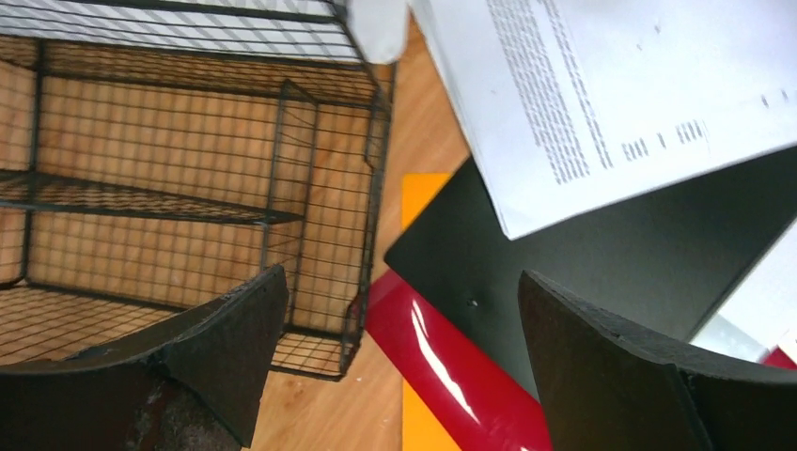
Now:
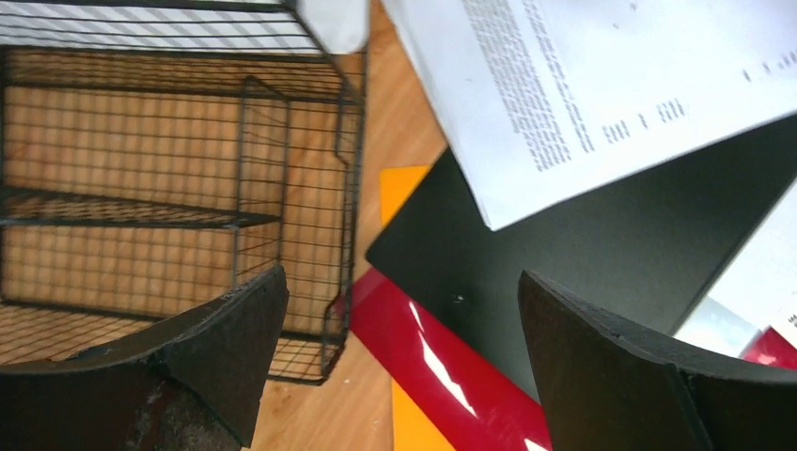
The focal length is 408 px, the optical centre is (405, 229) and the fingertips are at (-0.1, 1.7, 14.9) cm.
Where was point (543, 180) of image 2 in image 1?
[561, 193]
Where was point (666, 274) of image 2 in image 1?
[678, 291]
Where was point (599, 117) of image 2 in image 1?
[619, 135]
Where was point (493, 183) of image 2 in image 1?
[513, 193]
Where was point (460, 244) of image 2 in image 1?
[476, 251]
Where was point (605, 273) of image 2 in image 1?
[618, 286]
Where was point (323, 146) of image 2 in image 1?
[349, 149]
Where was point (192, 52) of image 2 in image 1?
[236, 54]
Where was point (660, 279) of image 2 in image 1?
[671, 295]
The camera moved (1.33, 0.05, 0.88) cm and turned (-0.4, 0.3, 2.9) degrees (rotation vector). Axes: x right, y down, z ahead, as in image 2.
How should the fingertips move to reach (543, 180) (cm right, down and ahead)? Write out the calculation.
Same point in image 1: (561, 193)
Lens distortion: small
Without the rotation = (561, 193) rotated by (0.4, -0.3, -2.9) degrees = (557, 182)
Disparity in x = 557 − 543 = 14 px
Pixels from centre = 557 − 405 = 152 px
Depth = (focal length × move right − pixels from centre × move ahead) / disparity = (408 × 1.33 − 152 × 0.88) / 14 = (542.64 − 133.76) / 14 = 408.88 / 14 = 29.2 cm
Right of the camera = (x − centre x) × depth / focal length = (543 − 405) × 29.2 / 408 = 9.9 cm
Down from the camera = (y − centre y) × depth / focal length = (180 − 229) × 29.2 / 408 = -3.5 cm
Offset = (right, down, depth) − fingertips = (9.9, -3.5, 29.2) − (-0.1, 1.7, 14.9) = (10.0, -5.2, 14.3) cm
Between the fingers? no
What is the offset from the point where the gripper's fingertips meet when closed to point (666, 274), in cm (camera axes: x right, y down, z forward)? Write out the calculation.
Same point in image 1: (678, 291)
Lens distortion: small, but there's too little parallax to triangulate reliably
Depth ≈ 27.3 cm
Right of the camera ≈ 17.7 cm
Down from the camera ≈ 3.1 cm
Offset = (right, down, depth) − fingertips = (17.7, 3.1, 27.3) − (-0.1, 1.7, 14.9) = (17.8, 1.4, 12.4) cm
Between the fingers? no
